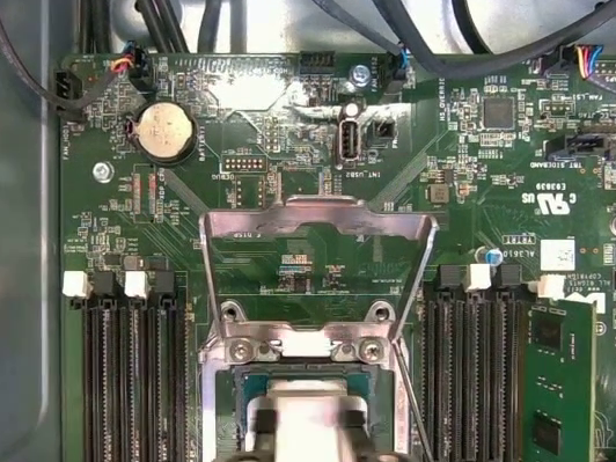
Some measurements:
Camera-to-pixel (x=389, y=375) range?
Approximately 16.7 cm.

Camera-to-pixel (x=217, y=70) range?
Approximately 17.0 cm.

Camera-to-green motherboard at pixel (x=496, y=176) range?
Approximately 17.5 cm.

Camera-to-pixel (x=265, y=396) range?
Approximately 15.1 cm.

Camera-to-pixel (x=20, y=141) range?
Approximately 14.5 cm.

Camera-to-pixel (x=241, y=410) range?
Approximately 15.2 cm.

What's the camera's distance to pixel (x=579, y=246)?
Estimated at 17.5 cm.

